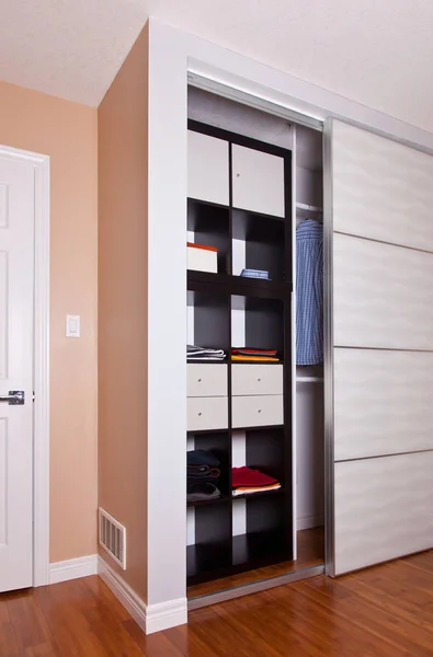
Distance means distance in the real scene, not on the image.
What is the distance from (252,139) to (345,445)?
163 centimetres

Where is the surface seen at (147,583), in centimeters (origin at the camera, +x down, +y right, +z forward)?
(99, -27, 203)

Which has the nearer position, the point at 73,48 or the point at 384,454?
the point at 73,48

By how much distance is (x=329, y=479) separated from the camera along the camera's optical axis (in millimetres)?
2605

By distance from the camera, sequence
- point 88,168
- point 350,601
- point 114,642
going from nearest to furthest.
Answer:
1. point 114,642
2. point 350,601
3. point 88,168

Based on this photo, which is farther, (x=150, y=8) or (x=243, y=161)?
(x=243, y=161)

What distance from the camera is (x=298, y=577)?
8.30 feet

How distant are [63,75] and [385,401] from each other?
2.33 metres

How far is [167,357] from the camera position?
212 cm

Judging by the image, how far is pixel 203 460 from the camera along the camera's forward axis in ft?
8.21

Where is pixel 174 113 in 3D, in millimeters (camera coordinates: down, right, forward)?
(-905, -175, 2189)

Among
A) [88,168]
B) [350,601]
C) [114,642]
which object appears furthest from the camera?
[88,168]

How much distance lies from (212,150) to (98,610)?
7.05 ft

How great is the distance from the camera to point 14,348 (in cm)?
254

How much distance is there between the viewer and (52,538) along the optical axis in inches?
101

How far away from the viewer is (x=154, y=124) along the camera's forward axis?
6.99ft

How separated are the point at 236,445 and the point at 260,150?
1.61m

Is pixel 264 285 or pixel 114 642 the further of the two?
pixel 264 285

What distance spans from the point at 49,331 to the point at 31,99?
1180 mm

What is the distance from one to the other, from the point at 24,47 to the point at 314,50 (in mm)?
1289

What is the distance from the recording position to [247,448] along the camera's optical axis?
297 centimetres

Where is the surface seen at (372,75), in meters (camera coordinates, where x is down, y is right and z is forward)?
(-1.25, 0.77, 2.56)

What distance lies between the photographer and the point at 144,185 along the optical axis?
7.09ft
